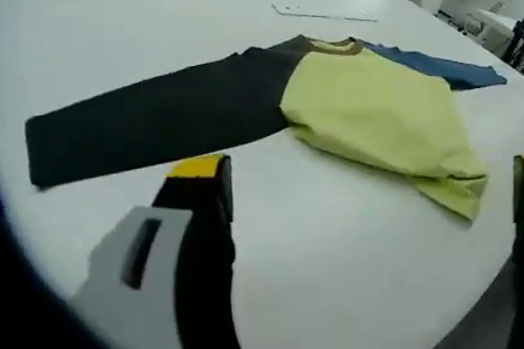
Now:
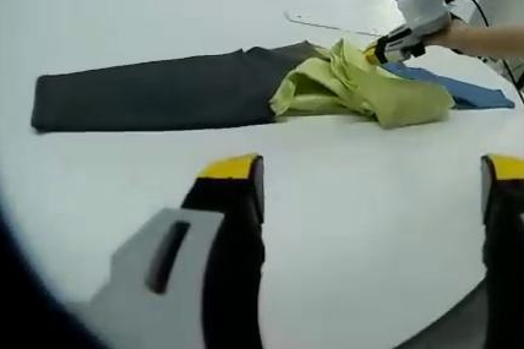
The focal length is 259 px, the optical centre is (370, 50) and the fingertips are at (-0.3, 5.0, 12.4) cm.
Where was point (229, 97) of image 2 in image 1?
[233, 109]
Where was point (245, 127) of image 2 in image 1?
[254, 142]
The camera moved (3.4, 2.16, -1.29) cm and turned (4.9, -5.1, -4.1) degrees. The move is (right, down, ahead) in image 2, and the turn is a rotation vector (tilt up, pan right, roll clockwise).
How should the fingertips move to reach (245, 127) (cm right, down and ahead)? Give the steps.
Same point in image 1: (254, 142)
Lens distortion: too large to triangulate
Depth by eye ≈ 24.1 cm
Right of the camera ≈ -13.2 cm
Down from the camera ≈ 8.1 cm
Offset = (right, down, depth) − fingertips = (-13.2, 8.1, 24.1) − (-0.3, 5.0, 12.4) = (-12.9, 3.1, 11.7) cm
Between the fingers? no
